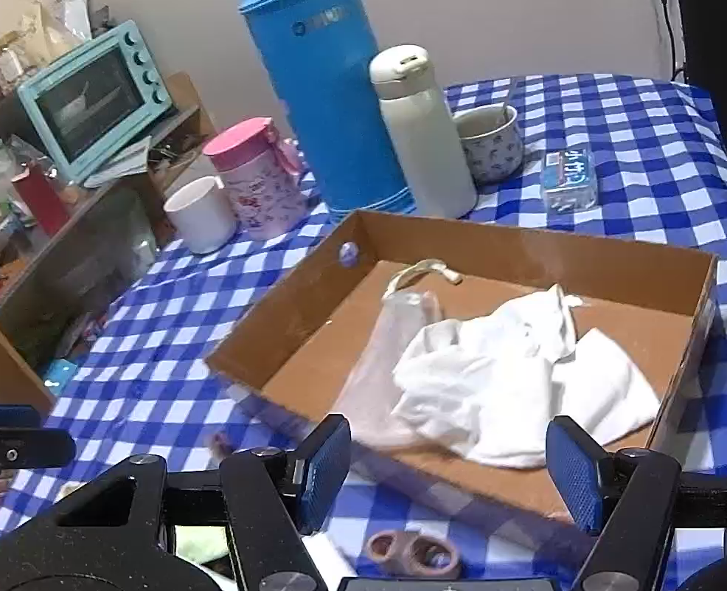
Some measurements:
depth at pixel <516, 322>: 418 millimeters.
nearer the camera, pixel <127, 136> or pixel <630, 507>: Pixel <630, 507>.
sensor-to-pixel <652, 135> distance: 573 millimeters.
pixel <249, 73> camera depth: 1396 millimeters.
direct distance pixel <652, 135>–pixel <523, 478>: 466 millimeters.
